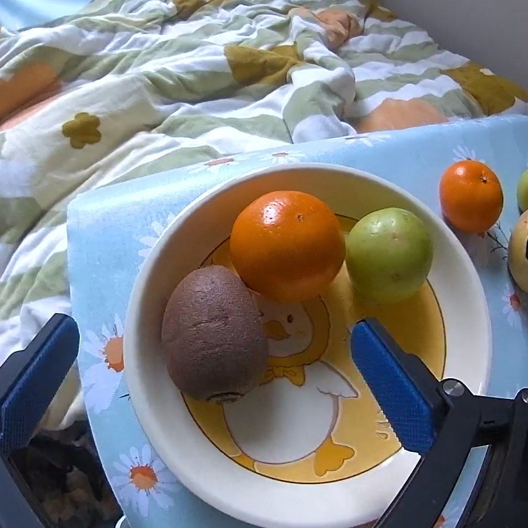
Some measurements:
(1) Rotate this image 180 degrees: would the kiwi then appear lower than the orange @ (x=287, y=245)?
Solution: No
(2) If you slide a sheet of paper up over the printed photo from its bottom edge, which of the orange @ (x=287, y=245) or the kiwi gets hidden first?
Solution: The kiwi
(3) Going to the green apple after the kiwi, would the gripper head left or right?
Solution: Right
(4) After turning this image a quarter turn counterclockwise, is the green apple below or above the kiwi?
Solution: Above
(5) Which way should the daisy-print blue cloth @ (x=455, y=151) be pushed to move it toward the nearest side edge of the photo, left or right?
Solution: Right
